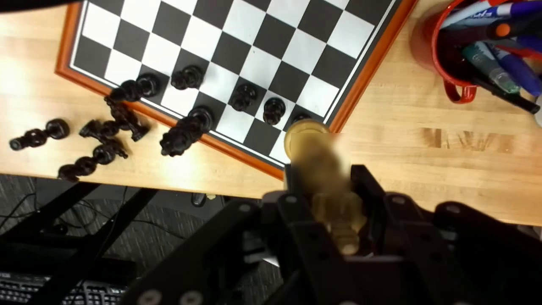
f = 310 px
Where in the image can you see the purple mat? I can't find the purple mat in this picture.
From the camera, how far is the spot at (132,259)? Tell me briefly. It's 67.6 in away.
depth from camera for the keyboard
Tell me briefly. 33.8 in.
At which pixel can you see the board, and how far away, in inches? (258,55), 14.9 in
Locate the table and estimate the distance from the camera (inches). (394,169), 17.1 in
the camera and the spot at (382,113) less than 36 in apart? yes
